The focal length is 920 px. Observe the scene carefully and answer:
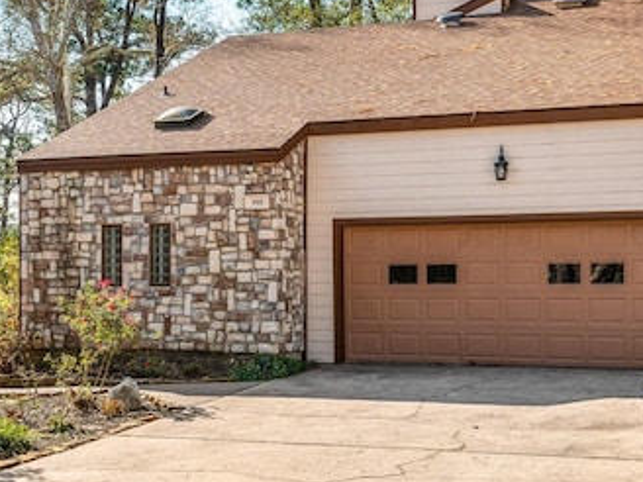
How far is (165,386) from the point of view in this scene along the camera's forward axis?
11.0 m

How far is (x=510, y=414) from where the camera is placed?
28.8ft

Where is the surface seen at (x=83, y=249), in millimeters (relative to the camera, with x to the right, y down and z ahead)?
(-3346, 126, 12691)

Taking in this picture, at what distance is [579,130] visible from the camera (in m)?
11.9

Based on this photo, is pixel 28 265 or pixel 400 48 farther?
pixel 400 48

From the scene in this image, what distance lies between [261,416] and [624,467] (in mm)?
3442

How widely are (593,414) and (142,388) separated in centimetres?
508

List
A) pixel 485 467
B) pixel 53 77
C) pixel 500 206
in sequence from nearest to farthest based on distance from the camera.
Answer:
pixel 485 467
pixel 500 206
pixel 53 77

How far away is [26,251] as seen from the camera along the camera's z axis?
12.8 m

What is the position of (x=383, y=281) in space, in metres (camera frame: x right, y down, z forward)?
(0.84, 0.55, 12.85)

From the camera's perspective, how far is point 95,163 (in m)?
12.6

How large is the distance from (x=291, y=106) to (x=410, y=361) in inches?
160

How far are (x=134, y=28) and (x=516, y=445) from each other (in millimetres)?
22741

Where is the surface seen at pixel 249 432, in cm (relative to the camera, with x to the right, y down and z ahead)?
(-63, 167, 804)

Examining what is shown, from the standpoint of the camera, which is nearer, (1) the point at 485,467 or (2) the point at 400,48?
(1) the point at 485,467

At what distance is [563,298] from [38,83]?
1657 cm

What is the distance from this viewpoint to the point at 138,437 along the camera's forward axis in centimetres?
780

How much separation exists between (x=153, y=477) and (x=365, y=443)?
74.5 inches

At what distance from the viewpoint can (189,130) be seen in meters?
13.0

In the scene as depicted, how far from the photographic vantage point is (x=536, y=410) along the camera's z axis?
8985 mm

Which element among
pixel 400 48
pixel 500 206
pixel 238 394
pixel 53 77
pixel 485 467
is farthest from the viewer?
pixel 53 77

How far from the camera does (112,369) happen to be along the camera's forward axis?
12.2 metres
